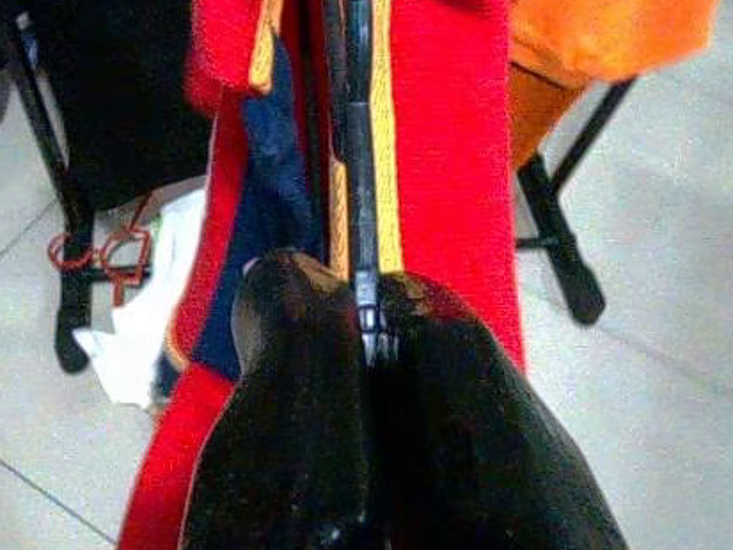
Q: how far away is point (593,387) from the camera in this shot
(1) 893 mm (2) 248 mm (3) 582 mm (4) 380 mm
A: (1)
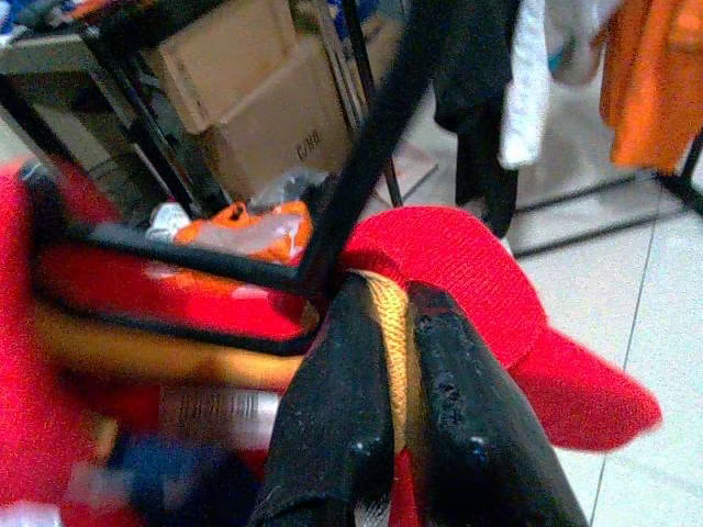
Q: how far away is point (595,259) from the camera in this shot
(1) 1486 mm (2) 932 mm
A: (2)
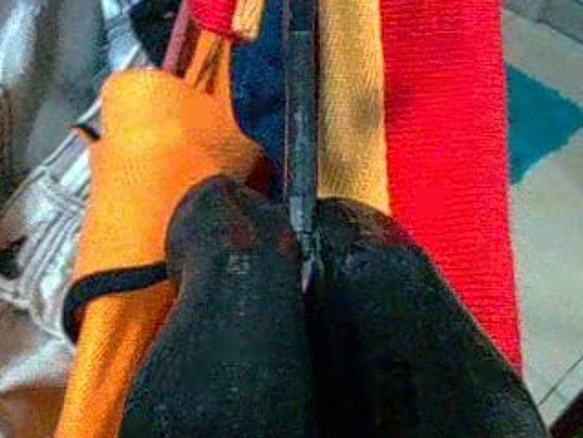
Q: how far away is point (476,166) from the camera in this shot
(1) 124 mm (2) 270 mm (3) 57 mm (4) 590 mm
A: (1)
